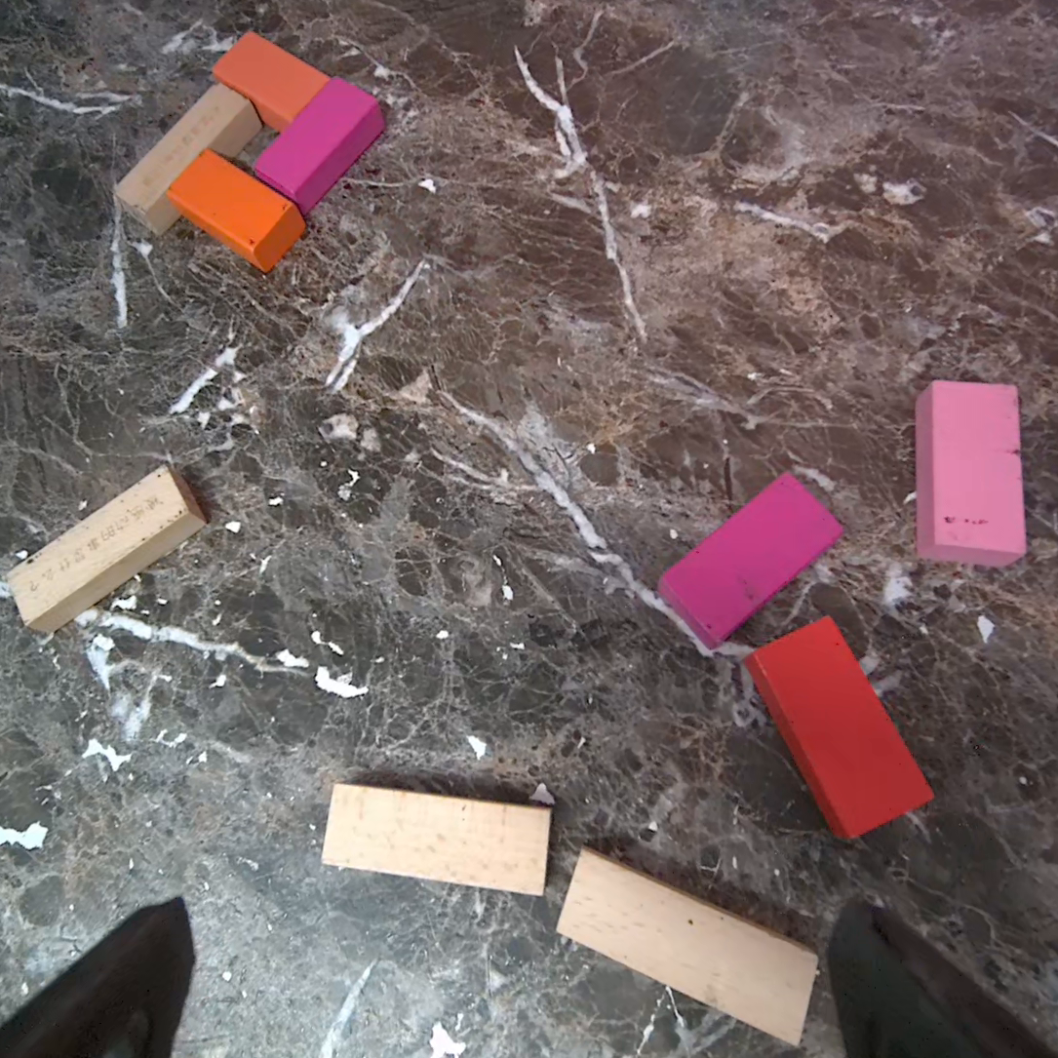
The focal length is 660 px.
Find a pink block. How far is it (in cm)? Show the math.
Position in the image: (969, 472)
Edges: (969, 382), (971, 563)
Size in the image = √((971 − 969)² + (563 − 382)²) = 181 px
Real size ≈ 6.3 cm
Distance = focal length × real size ÷ size in the image = 660 × 6.3 ÷ 181 = 23.0 cm
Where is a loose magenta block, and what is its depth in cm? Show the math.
Position in the image: (750, 558)
Edges: (681, 619), (816, 499)
Size in the image = √((816 − 681)² + (619 − 499)²) = 181 px
Real size ≈ 6.3 cm
Distance = focal length × real size ÷ size in the image = 660 × 6.3 ÷ 181 = 23.0 cm
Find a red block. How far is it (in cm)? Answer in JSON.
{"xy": [836, 724], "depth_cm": 21.3}
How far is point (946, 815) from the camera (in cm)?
21.5
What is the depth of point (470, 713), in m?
0.242
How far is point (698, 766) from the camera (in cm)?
22.8
